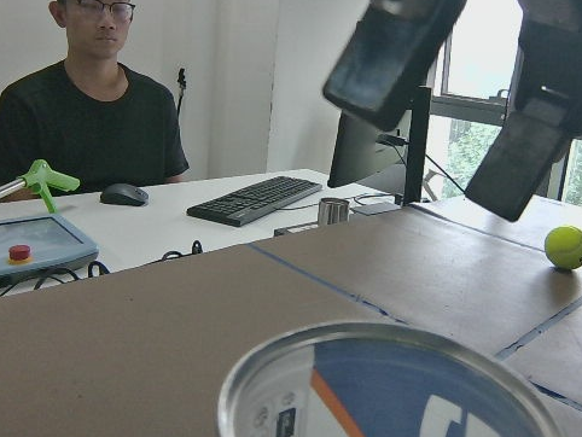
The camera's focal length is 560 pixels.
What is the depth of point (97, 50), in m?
1.393
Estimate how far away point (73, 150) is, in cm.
140.2
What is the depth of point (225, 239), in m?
1.140
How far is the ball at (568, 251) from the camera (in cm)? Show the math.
Real size ≈ 6.5 cm
Edge pixels: (568, 226), (568, 269)
Size in pixels = 269 − 226 = 43 px
Distance from the camera = focal length × real size ÷ size in pixels = 560 × 6.5 ÷ 43 = 84.7 cm
